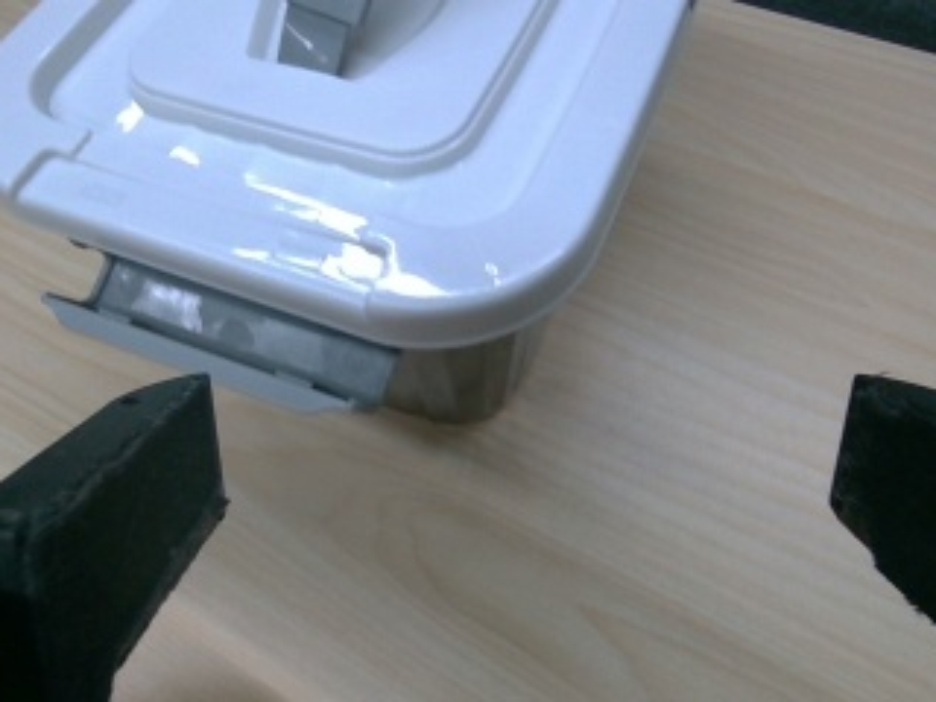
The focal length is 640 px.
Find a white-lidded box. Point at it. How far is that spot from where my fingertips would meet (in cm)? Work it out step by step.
Where the fingertips would meet: pixel (520, 387), depth ≈ 11.2 cm
White-lidded box: pixel (334, 162), depth ≈ 15.3 cm
Forward = object depth - fingertip depth = 15.3 - 11.2 = 4.1 cm
Right of the fingertips ≈ -4.1 cm
Down from the fingertips ≈ -5.2 cm
Straight-line distance = √(forward² + right² + down²) = √(4.1² + (-4.1)² + (-5.2)²) = 7.8 cm
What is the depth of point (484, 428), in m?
0.256
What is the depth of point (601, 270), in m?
0.288
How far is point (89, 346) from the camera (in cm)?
28.3
